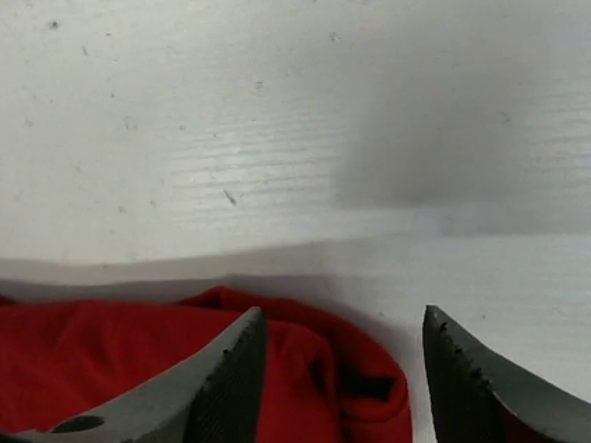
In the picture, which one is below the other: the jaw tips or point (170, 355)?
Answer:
point (170, 355)
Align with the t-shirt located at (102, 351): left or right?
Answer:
left
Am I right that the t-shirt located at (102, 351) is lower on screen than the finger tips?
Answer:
yes
